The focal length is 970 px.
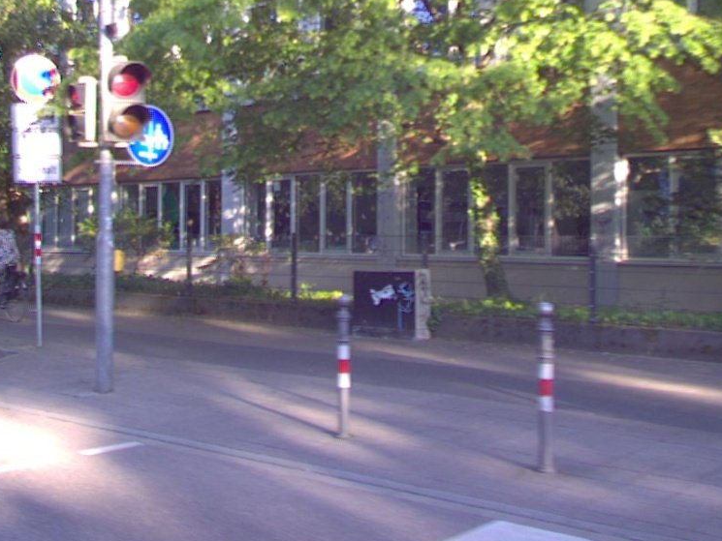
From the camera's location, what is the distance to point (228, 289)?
1779 centimetres

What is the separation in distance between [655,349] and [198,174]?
595 cm

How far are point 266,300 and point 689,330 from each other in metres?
10.3

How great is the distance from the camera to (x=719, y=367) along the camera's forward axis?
10.6 metres

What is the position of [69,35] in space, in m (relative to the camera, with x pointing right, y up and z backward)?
(-6.00, 4.71, -19.58)

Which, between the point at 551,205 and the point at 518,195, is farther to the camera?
the point at 518,195

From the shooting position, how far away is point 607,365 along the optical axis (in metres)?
11.5

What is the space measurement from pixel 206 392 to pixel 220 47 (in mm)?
4251

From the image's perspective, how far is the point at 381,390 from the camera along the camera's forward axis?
35.1 ft

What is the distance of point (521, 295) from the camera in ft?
56.0

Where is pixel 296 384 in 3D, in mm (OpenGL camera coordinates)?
(-740, -1272, -11186)

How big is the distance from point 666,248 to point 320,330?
5.02 meters

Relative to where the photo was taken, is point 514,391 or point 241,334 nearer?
point 514,391

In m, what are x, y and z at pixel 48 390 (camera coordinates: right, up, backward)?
(-3.61, -1.34, -11.22)

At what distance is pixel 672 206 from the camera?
15401mm

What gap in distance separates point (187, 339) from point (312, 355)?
129 inches

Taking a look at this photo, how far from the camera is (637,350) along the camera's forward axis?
11225 mm

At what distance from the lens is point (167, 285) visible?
2346cm

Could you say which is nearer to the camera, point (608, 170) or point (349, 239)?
point (608, 170)

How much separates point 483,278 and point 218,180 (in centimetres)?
664

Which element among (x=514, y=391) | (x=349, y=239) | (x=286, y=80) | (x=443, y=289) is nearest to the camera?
(x=514, y=391)

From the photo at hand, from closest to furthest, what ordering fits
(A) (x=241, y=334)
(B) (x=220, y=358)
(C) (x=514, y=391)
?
(C) (x=514, y=391), (B) (x=220, y=358), (A) (x=241, y=334)

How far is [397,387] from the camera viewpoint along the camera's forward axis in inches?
421
